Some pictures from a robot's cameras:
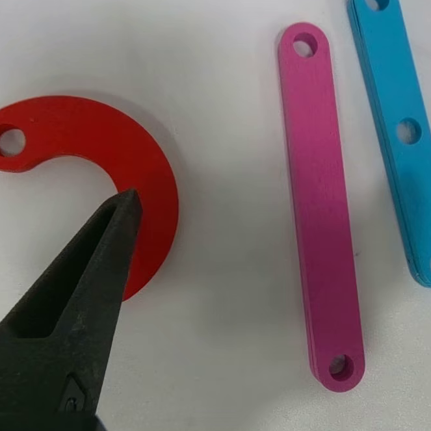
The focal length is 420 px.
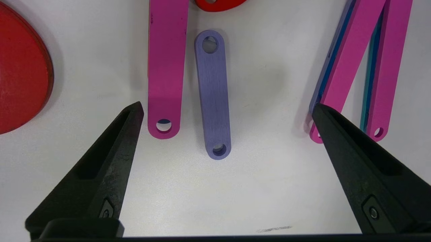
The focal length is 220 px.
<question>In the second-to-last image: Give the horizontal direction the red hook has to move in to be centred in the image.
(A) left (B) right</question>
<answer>(B) right</answer>
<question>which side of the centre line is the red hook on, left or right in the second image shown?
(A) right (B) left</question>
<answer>(B) left</answer>
